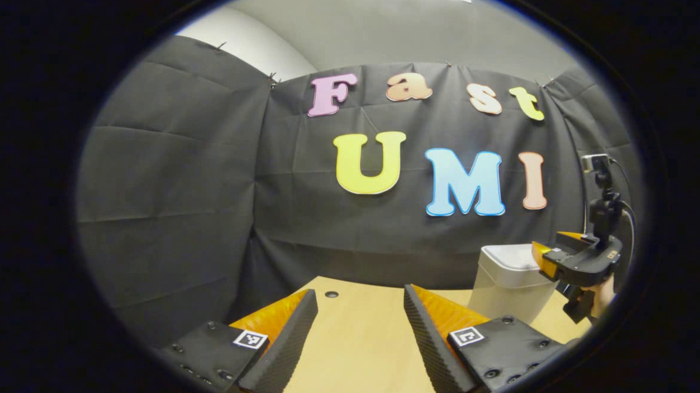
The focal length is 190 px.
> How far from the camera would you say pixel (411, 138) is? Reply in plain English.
It's 76.7 centimeters away.
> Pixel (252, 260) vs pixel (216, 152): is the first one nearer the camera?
no
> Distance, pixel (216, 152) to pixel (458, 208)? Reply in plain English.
Close to 117.2 centimeters.
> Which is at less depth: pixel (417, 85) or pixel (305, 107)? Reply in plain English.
Pixel (417, 85) is nearer the lens.
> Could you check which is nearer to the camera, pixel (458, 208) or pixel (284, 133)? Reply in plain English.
Pixel (458, 208) is closer.
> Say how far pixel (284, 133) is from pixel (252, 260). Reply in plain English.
Around 83.7 centimeters.
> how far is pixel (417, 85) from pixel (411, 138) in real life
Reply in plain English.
I'd say 36.0 centimeters.
